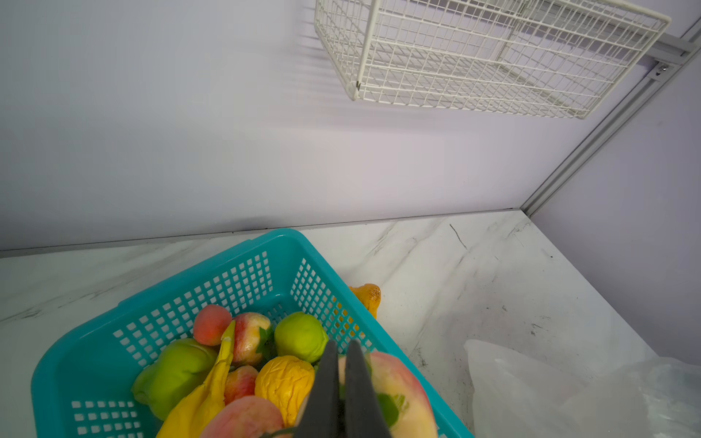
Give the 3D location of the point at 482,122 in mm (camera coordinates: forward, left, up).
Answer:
(459, -259, 164)

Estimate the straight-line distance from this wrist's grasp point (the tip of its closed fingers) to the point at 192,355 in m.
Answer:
0.243

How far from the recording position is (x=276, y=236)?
1.084 ft

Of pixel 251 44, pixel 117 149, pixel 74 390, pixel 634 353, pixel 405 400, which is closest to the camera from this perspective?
pixel 405 400

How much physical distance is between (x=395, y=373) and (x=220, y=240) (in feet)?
1.348

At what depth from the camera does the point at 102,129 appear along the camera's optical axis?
0.964 ft

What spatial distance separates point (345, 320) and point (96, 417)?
23.9 cm

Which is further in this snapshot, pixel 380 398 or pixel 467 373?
pixel 467 373

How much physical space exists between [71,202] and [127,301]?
0.713 ft

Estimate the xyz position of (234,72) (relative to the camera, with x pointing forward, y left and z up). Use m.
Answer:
(0.293, 0.130, 0.159)

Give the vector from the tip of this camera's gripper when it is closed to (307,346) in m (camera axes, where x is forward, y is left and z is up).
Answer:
(0.201, 0.043, -0.095)

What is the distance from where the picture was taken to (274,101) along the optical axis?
1.078 feet

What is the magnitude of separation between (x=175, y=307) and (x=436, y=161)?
18.86 inches

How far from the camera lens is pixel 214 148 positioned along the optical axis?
1.144 feet

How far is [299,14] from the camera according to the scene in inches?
10.68

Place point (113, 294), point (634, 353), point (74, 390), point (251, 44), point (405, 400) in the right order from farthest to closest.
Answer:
point (634, 353), point (113, 294), point (251, 44), point (74, 390), point (405, 400)

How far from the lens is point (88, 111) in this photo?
27.8 centimetres

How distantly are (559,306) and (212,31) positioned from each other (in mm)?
720

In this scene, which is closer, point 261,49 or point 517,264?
point 261,49

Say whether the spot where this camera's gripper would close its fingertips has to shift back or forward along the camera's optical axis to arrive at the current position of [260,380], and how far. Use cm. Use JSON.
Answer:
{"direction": "forward", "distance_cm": 14.3}

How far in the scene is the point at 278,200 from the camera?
17.66 inches

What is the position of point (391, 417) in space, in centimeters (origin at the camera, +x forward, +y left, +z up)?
(7.8, -1.5, -6.0)

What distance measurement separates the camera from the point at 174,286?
0.263 m

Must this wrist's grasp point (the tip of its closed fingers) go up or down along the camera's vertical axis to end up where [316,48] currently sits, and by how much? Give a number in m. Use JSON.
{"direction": "up", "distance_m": 0.241}

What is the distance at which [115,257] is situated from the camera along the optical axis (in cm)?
37.3

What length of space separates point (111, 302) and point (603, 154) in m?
0.987

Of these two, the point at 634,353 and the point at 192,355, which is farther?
the point at 634,353
